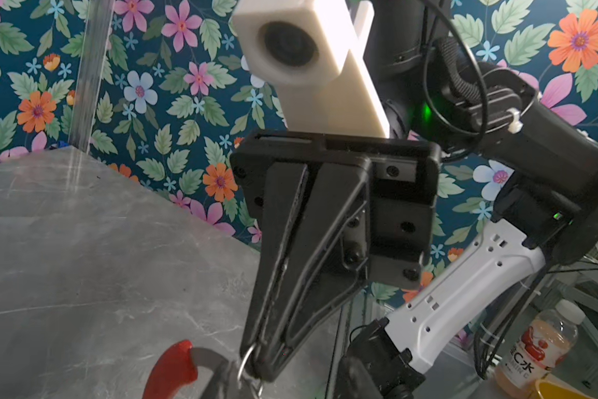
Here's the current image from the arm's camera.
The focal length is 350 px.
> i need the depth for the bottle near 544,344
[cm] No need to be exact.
The camera is separated from the bottle near 544,344 by 62 cm.
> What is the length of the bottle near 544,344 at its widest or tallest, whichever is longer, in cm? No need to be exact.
Along its longest axis, the bottle near 544,344 measures 20 cm.
